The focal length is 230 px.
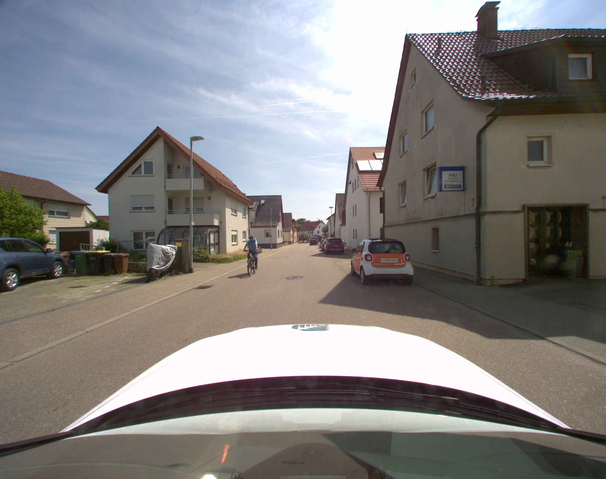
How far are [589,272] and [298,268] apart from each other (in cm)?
993

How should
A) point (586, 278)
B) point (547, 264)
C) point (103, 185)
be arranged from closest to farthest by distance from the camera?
point (586, 278) → point (547, 264) → point (103, 185)

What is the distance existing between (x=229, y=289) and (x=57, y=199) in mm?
28903

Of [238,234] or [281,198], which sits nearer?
[238,234]

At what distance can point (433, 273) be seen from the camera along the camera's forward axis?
29.6 ft

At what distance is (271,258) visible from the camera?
19272mm

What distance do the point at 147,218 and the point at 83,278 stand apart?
361 inches

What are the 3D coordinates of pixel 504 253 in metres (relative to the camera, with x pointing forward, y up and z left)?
(6.56, -0.44, -5.71)

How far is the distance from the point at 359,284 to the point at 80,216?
33570mm

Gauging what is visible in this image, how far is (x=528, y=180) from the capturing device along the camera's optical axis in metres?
6.55

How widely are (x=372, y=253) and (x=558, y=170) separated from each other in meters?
5.71

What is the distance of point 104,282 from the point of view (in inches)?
329

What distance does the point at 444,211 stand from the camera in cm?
865

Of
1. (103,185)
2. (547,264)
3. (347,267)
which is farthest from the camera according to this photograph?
(103,185)

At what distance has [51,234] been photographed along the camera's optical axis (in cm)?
2319

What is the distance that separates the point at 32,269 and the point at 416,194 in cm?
1552

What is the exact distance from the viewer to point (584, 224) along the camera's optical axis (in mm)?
6492

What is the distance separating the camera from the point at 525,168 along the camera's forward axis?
258 inches

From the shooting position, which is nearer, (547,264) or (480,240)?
(480,240)

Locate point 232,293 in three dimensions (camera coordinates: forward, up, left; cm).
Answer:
(662, -159, 217)

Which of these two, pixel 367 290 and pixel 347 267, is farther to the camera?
pixel 347 267

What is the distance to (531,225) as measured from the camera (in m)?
6.89

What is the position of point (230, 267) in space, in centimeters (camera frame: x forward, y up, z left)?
(1261, -163, 429)
